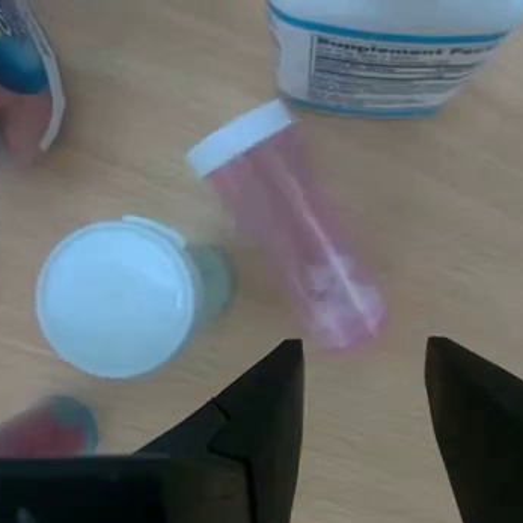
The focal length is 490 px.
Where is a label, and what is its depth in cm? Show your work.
Position in the image: (353, 73)
Endpoints: (276, 55), (468, 79)
Apparent span = sqrt((468 - 276)^2 + (79 - 55)^2) = 193 px
Real span: about 4.3 cm
Distance from the camera = focal length * real span / apparent span = 490 * 4.3 / 193 = 10.9 cm
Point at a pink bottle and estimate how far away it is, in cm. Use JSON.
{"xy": [323, 276], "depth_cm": 14.0}
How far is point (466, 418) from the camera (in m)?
0.08
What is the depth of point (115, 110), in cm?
13.8
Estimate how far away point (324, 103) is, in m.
0.13
